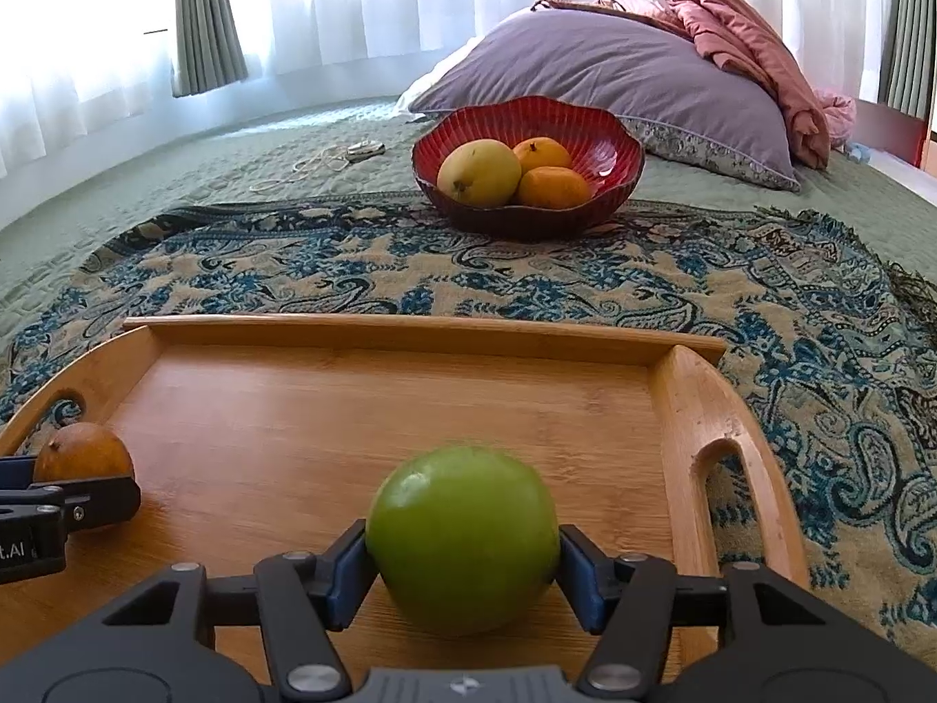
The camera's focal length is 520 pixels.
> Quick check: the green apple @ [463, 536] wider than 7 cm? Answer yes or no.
No.
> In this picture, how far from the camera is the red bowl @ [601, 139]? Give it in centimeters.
44.3 cm.
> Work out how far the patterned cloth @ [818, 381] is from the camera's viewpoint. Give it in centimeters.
23.7 cm.
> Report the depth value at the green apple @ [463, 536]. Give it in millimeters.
110 mm.
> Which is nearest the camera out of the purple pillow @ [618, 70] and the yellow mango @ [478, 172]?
The yellow mango.
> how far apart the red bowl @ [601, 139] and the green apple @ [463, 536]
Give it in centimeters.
46.0 cm.
